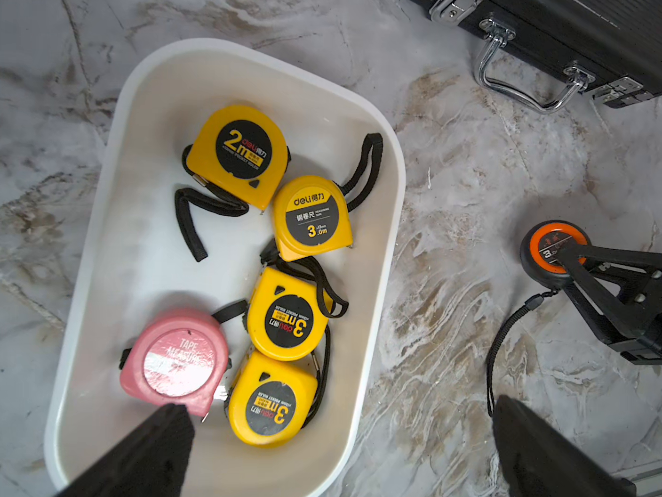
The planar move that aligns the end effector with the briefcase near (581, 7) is 19 centimetres right and 13 centimetres up.
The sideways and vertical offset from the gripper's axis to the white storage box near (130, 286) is 14 centimetres left and 3 centimetres down.
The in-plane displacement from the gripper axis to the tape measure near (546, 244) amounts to 20 centimetres right and 5 centimetres down.
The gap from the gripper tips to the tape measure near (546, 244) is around 29 centimetres.
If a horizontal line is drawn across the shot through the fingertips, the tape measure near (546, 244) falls above it.
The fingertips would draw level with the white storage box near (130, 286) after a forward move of 11 centimetres.
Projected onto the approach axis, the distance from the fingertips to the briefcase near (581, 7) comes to 24 centimetres.
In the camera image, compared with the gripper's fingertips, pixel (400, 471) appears lower.
